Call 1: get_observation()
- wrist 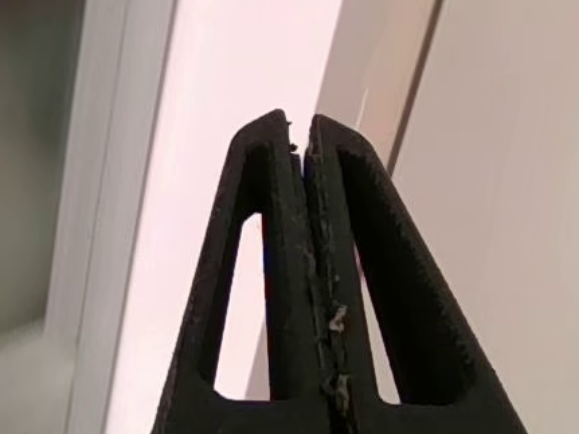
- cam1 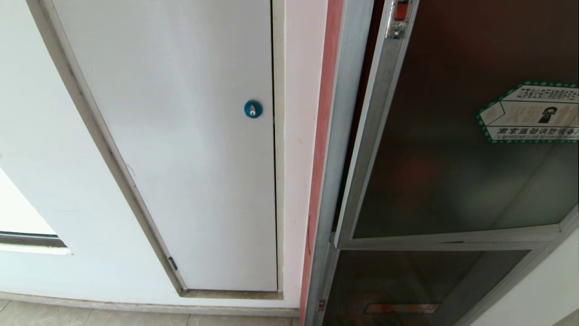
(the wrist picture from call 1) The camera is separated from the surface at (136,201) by 0.598 metres.
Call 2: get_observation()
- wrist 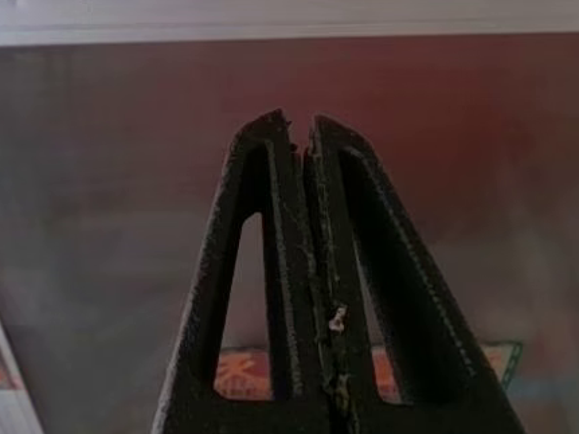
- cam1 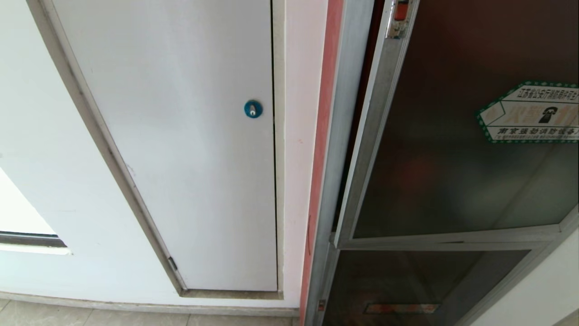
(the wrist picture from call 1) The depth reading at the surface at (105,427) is 0.698 metres.
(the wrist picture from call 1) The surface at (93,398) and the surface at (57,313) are 0.097 metres apart.
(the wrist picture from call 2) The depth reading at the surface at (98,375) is 0.745 metres.
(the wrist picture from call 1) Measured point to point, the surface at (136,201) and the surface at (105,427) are 0.209 metres apart.
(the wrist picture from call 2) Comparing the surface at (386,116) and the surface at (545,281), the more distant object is the surface at (545,281).
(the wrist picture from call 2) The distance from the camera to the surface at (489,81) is 0.502 metres.
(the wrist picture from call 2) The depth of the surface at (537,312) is 0.680 metres.
